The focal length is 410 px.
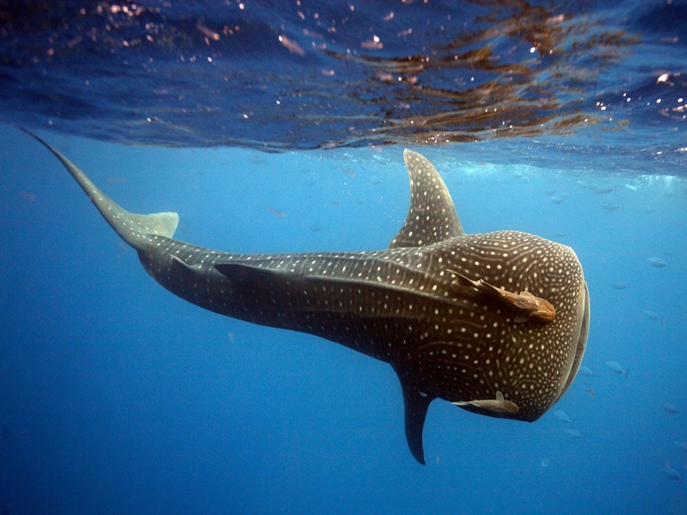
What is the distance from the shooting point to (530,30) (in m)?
6.21

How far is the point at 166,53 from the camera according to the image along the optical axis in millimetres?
8008

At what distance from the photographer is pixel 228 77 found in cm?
914

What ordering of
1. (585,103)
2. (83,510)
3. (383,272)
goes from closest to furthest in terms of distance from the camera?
1. (383,272)
2. (585,103)
3. (83,510)

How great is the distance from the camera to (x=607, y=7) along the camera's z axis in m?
5.46

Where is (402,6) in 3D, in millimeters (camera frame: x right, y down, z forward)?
(821, -3469, 5609)

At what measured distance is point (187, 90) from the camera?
10336 mm

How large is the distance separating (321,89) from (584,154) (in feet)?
47.7

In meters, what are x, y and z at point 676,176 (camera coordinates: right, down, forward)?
(19.67, -4.77, 24.00)

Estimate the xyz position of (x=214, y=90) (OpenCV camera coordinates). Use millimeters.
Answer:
(-3239, -4207, 10211)

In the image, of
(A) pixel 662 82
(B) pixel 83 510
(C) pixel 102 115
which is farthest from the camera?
(B) pixel 83 510

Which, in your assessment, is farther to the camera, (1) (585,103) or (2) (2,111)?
(2) (2,111)

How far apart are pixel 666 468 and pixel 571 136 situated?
46.8 ft

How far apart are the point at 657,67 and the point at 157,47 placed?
9427mm

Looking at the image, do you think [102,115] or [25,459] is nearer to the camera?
[102,115]

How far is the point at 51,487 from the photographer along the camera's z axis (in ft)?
113

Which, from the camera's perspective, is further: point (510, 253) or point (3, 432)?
point (3, 432)

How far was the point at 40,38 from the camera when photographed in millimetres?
7719

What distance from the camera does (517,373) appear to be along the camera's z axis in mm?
2885

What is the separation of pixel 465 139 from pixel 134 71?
11208mm

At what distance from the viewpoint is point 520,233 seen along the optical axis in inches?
133

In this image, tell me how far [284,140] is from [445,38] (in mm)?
10560

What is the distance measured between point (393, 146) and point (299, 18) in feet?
44.5
